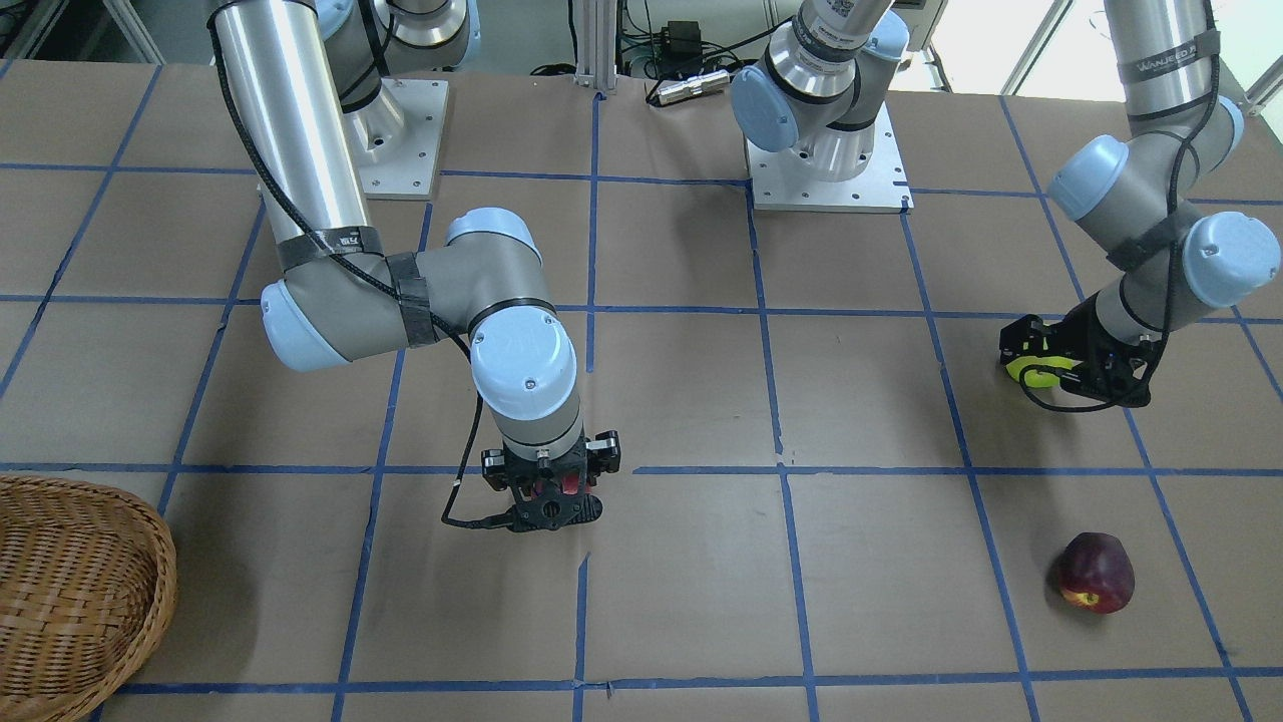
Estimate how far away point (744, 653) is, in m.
0.757
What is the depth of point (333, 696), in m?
0.717
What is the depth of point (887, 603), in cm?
79.4
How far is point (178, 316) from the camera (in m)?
0.938
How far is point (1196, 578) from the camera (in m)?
0.824
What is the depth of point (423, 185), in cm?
105.1
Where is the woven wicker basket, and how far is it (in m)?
(88, 574), 0.746 m
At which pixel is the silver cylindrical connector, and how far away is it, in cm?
(704, 84), 117.5 cm
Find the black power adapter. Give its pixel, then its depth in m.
(680, 55), 2.256 m
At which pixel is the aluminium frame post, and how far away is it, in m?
(596, 20), 1.091 m
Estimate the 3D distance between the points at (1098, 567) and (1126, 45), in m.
0.534
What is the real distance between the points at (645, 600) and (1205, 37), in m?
0.782
